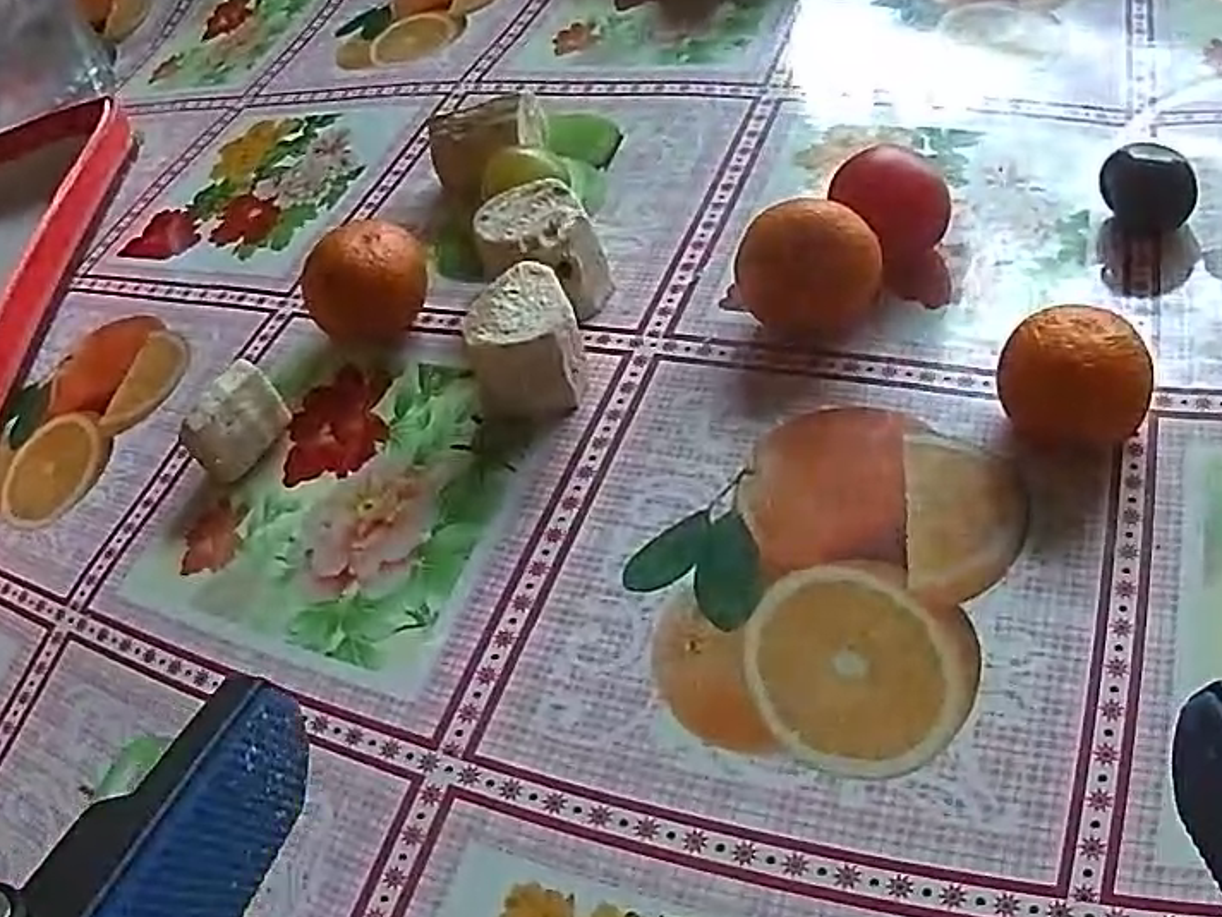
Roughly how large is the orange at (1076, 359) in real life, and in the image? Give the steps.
True span ≈ 3.0 cm
Edges: (1076, 306), (1076, 445)
Span in pixels = 445 - 306 = 139 px
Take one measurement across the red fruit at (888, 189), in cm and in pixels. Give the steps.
True span ≈ 3.2 cm
Edges: (857, 154), (938, 244)
Span in pixels = sqrt((938 - 857)^2 + (244 - 154)^2) = 121 px
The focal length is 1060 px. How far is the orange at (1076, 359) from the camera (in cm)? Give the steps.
Distance = focal length * true span / span in pixels = 1060 * 3.0 / 139 = 22.9 cm
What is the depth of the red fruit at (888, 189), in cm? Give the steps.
Distance = focal length * true span / span in pixels = 1060 * 3.2 / 121 = 28.0 cm
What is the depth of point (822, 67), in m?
0.359
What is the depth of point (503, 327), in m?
0.246
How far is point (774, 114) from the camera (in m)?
0.345
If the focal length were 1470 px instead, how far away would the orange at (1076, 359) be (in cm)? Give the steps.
Distance = focal length * true span / span in pixels = 1470 * 3.0 / 139 = 31.7 cm
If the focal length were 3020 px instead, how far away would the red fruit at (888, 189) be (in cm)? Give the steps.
Distance = focal length * true span / span in pixels = 3020 * 3.2 / 121 = 79.9 cm
